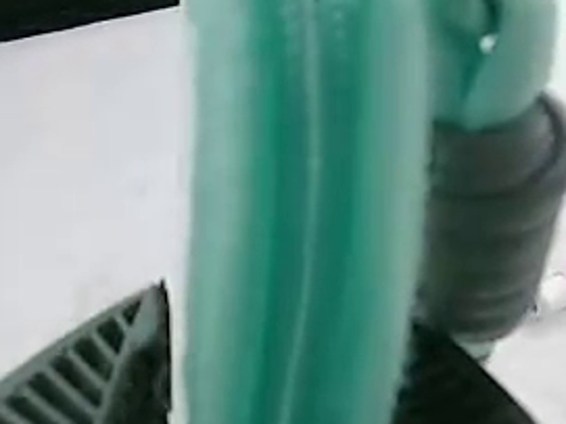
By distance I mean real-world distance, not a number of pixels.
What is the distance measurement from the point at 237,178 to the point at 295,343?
0.02 m

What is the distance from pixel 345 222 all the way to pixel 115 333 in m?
0.05

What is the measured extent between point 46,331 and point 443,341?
226mm

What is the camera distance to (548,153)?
0.355 feet

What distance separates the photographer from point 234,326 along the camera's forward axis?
0.09 m

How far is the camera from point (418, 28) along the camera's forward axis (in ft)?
0.28

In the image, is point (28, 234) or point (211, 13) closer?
point (211, 13)

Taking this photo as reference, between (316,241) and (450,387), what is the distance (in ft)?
0.12

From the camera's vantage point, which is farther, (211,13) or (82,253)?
(82,253)

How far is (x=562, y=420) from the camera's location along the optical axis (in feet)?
0.99

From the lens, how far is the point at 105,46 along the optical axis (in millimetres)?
472

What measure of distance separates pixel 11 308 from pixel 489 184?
257 mm

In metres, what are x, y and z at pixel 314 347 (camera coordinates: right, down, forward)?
(0.003, 0.013, 0.093)

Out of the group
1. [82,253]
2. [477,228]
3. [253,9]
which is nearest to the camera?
[253,9]

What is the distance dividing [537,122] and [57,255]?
27.3 cm

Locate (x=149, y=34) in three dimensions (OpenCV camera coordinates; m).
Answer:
(-0.069, -0.092, 0.481)

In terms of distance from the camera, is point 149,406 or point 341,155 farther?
point 149,406

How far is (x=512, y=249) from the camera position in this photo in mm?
116

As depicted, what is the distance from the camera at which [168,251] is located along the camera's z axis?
35.7 cm

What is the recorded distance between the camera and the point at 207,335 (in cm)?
9.4

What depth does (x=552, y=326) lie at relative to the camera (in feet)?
1.08

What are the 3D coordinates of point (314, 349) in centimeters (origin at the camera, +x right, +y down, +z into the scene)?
(0.3, 1.3, 9.3)

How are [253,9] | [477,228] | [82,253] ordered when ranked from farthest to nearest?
[82,253] → [477,228] → [253,9]
